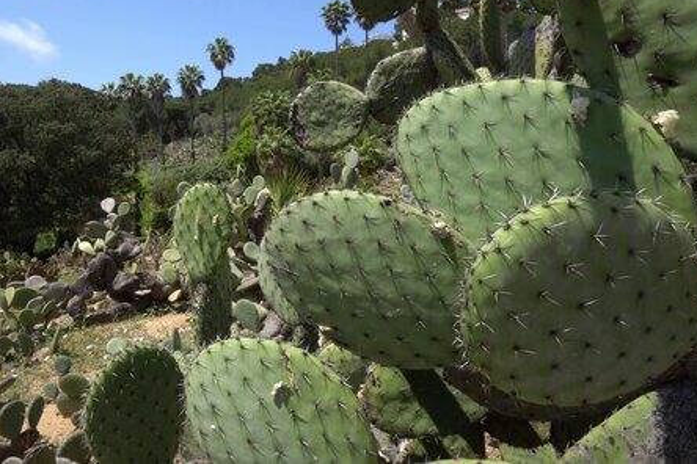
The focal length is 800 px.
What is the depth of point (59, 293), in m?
8.320
